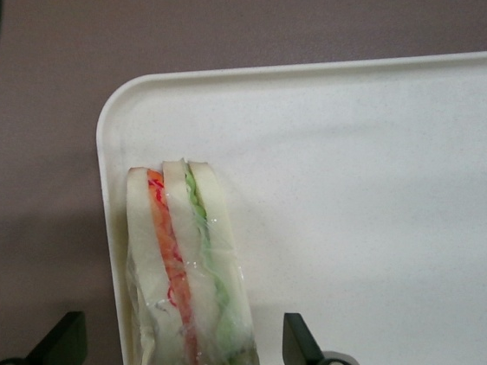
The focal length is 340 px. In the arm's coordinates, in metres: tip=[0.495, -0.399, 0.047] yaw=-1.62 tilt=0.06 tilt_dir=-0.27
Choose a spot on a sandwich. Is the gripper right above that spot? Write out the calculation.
Sandwich: pixel (188, 293)
Where the gripper would land: (187, 317)
Gap right in the image: about 0.002 m
Gap up in the image: about 0.019 m
Image right, in the arm's axes = (cos(yaw), sin(yaw)) = (cos(-1.62), sin(-1.62)) = (-0.049, -0.999)
Image up, in the arm's axes = (-sin(yaw), cos(yaw)) = (0.999, -0.049)
Move = gap right * image right + gap up * image up = 0.002 * (-0.049, -0.999) + 0.019 * (0.999, -0.049) = (0.019, -0.003) m
Goal = tip + move = (0.495, -0.399) + (0.019, -0.003) = (0.514, -0.402) m
Length of the move = sqrt(0.019^2 + (-0.003)^2) = 0.019 m
Lined up (within 0.02 m)? 0.019 < 0.02, so yes
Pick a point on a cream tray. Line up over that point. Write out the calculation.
Cream tray: pixel (348, 171)
Where the gripper would land: (187, 317)
Gap right in the image: about 0.095 m
Gap up in the image: about 0.070 m
Image right, in the arm's axes = (cos(yaw), sin(yaw)) = (cos(-1.62), sin(-1.62)) = (-0.049, -0.999)
Image up, in the arm's axes = (-sin(yaw), cos(yaw)) = (0.999, -0.049)
Move = gap right * image right + gap up * image up = 0.095 * (-0.049, -0.999) + 0.070 * (0.999, -0.049) = (0.065, -0.098) m
Goal = tip + move = (0.495, -0.399) + (0.065, -0.098) = (0.560, -0.497) m
Length of the move = sqrt(0.065^2 + (-0.098)^2) = 0.118 m
Lined up already (within 0.02 m)? 0.118 >= 0.02, so no
